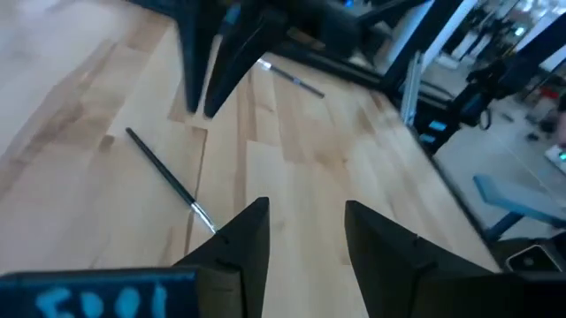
[INFO] range to point (28, 25) (centimetres): 31.4
[INFO] point (284, 18) z distance from camera (centimetres): 17.1
[INFO] farther from camera (point (322, 129) vs point (244, 129)): point (322, 129)
[INFO] distance camera to point (355, 88) (centimetres): 57.6
[INFO] camera-to-point (113, 122) distance (centimetres): 26.5
[INFO] Euclidean distance point (113, 122) to point (28, 25) (centimetres): 17.6
[INFO] measured depth of point (276, 171) (centimetres): 30.6
